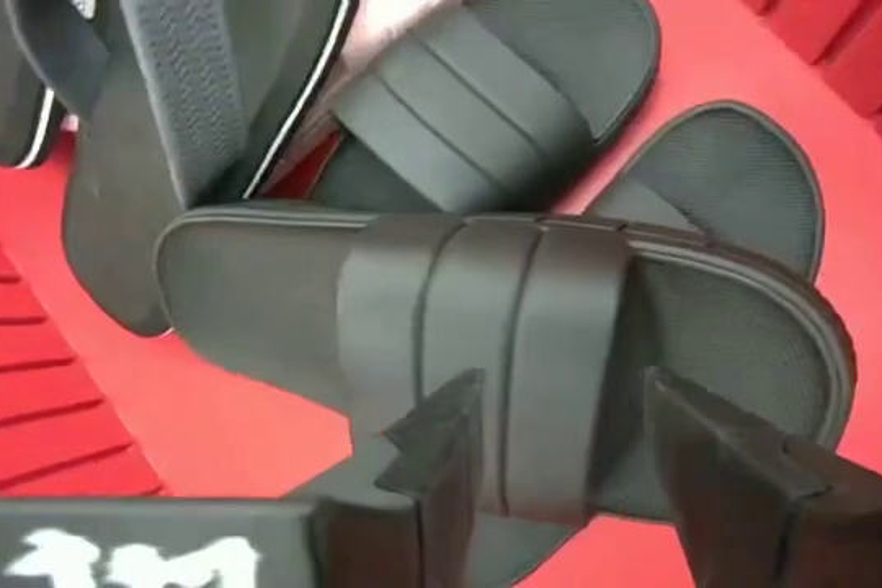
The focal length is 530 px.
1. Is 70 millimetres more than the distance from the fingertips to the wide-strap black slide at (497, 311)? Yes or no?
Yes
